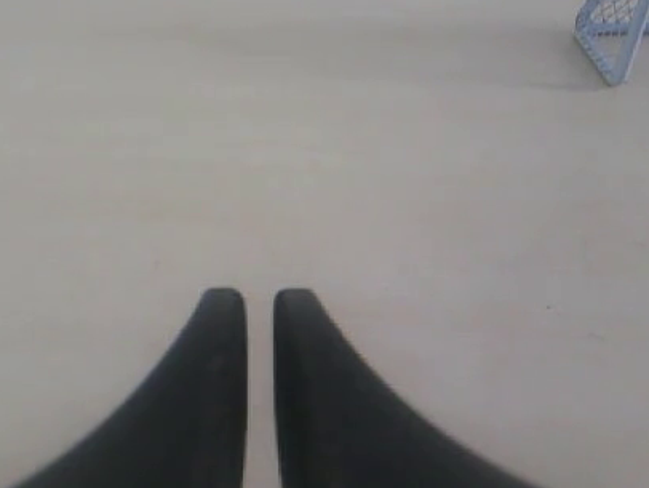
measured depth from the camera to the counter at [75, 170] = 45 cm.
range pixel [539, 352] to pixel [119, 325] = 19 cm.
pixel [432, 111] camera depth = 52 cm.
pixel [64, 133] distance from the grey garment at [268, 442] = Not in the image.
